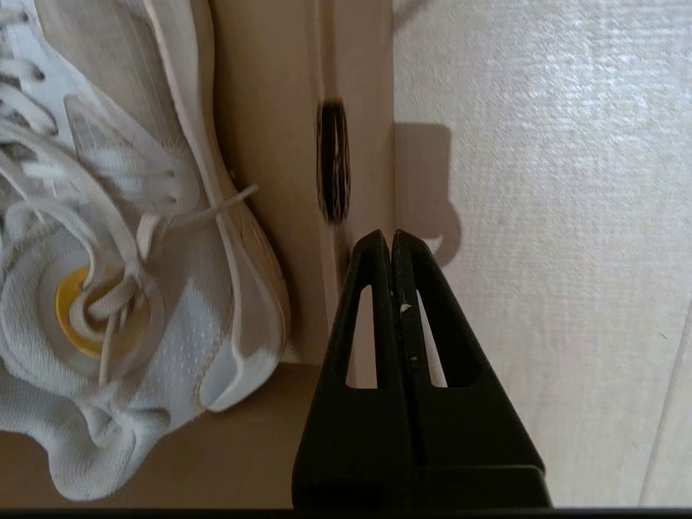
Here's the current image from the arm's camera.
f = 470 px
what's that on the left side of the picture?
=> a pale lace-up sneaker
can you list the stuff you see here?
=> a sneaker, a cardboard box, a black gripper, a pale surface
Tell me how far into the scene the sneaker seen at column 161, row 303 sits, measured from the camera. Report lengths in millimeters.
=> Approximately 187 mm
Depth of the point at column 155, row 211 from the viewer (millimeters)?
=> Approximately 179 mm
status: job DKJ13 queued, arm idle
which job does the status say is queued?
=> DKJ13
Tell me which of the point at column 176, row 267 and the point at column 492, row 235 is more distant from the lens.
=> The point at column 492, row 235
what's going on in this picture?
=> a black gripper hovers over the edge of a cardboard box with a pale lace-up shoe inside, next to a light-coloured surface.
